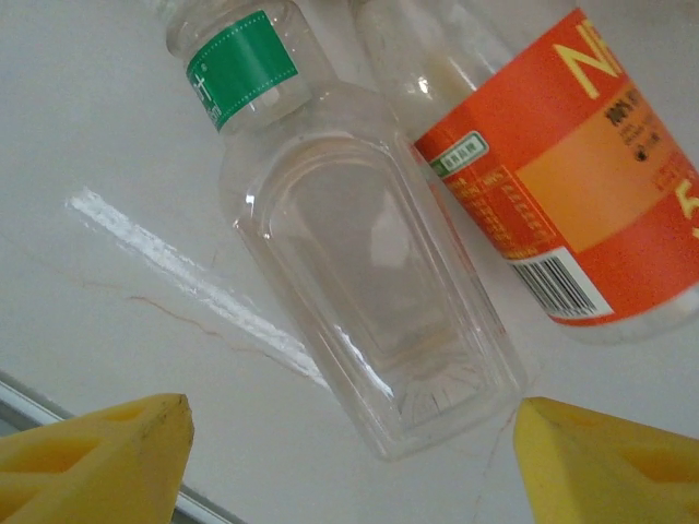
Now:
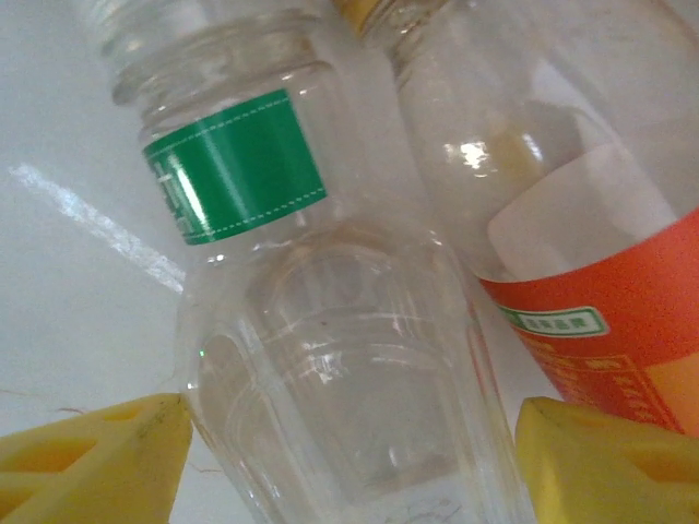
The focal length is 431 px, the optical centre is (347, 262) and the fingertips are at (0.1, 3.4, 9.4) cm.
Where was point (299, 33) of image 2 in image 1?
out of view
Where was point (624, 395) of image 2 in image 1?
[511, 202]
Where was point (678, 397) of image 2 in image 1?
[541, 191]
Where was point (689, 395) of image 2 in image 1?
[547, 187]
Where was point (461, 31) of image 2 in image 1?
out of view
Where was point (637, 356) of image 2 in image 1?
[509, 163]
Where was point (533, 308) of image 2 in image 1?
[445, 147]
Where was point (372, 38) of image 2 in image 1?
out of view
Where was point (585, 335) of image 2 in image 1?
[477, 157]
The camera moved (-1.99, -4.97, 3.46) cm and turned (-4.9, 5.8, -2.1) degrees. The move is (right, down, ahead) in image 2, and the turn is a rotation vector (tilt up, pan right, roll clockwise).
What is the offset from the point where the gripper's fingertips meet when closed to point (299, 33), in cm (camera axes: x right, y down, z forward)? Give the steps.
In image 1: out of view, so can't triangulate
Depth by eye ≈ 9.9 cm
Right of the camera = (x - centre x) × depth / focal length = (299 - 347) × 9.9 / 431 = -1.1 cm
Down from the camera = (y - centre y) × depth / focal length = (33 - 262) × 9.9 / 431 = -5.3 cm
Offset = (right, down, depth) - fingertips = (-1.1, -5.3, 9.9) - (0.1, 3.4, 9.4) = (-1.2, -8.7, 0.5) cm
Between the fingers? no
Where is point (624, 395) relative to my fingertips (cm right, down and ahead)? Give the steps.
In image 1: (511, 202)
Lens distortion: small
With the camera's turn undone = (511, 202) rotated by (4.9, -5.8, 2.1) degrees = (467, 172)
Shift in y = 172 - 395 = -223 px
Pixels from centre = 172 - 262 = -90 px
Depth = (focal length × move down - pixels from centre × move ahead) / shift = (431 × (-4.97) - (-90) × 3.46) / (-223) = (-2142.07 - (-311.4)) / (-223) = -1830.67 / (-223) = 8.2 cm
Right of the camera = (x - centre x) × depth / focal length = (624 - 347) × 8.2 / 431 = 5.3 cm
Down from the camera = (y - centre y) × depth / focal length = (395 - 262) × 8.2 / 431 = 2.5 cm
Offset = (right, down, depth) - fingertips = (5.3, 2.5, 8.2) - (0.1, 3.4, 9.4) = (5.2, -0.9, -1.2) cm
Between the fingers? no
